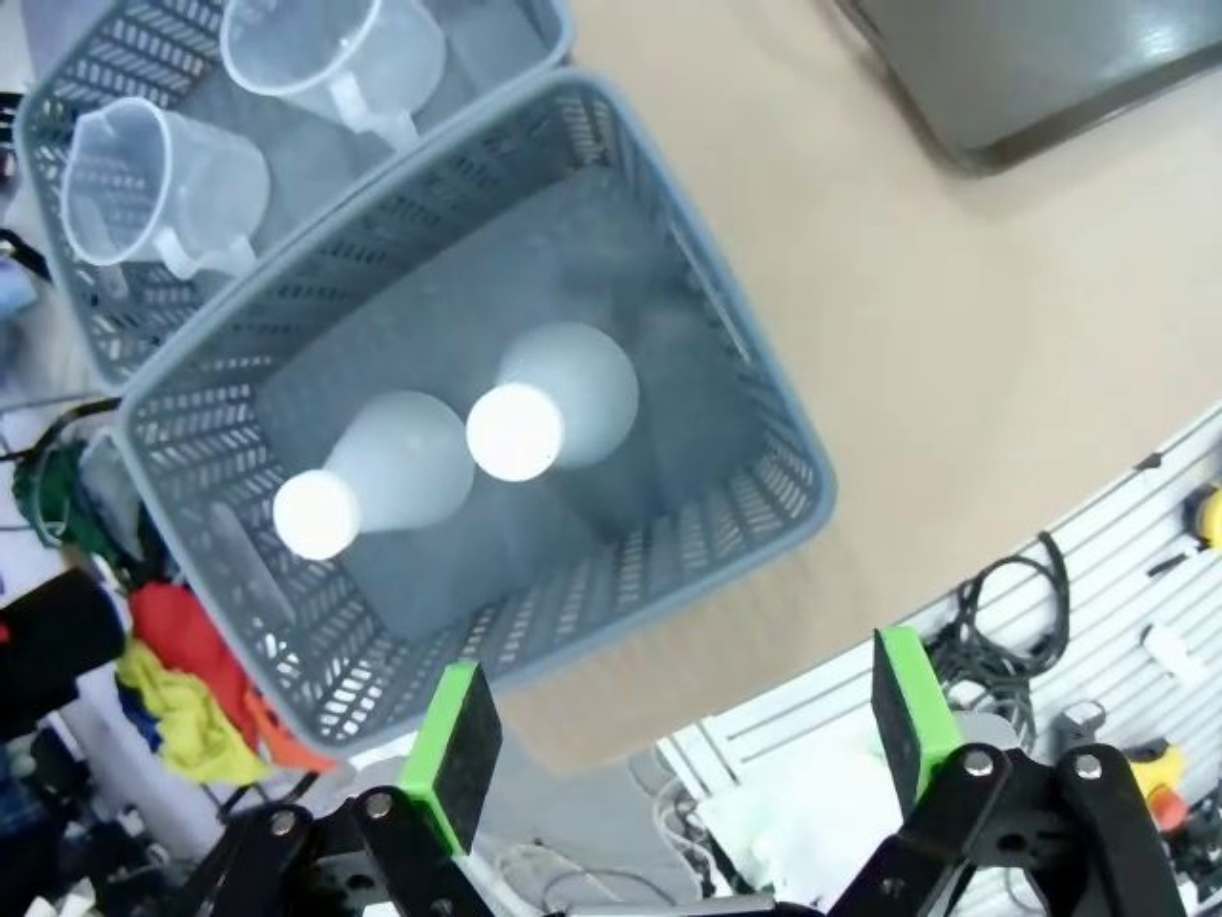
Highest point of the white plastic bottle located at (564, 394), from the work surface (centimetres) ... 14.6
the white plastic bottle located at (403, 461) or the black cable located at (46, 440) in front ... white plastic bottle
